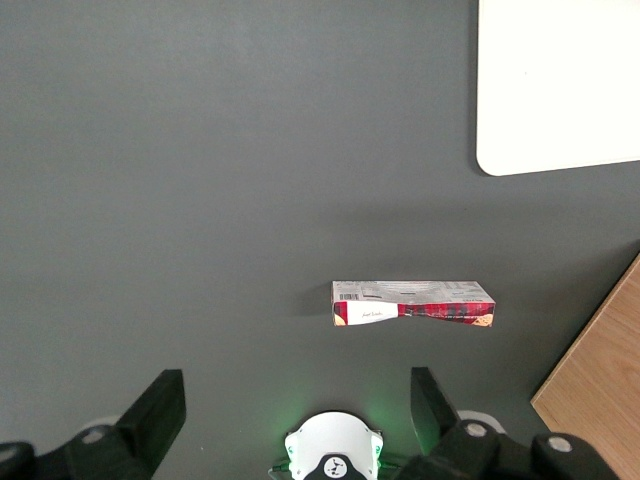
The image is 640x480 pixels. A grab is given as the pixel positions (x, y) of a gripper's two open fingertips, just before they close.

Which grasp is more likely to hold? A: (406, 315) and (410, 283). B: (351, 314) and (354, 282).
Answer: A

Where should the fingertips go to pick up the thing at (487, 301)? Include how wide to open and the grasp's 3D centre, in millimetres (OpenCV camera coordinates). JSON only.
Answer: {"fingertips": [[399, 318], [434, 279]], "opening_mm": 82, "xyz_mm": [143, 83, 593]}

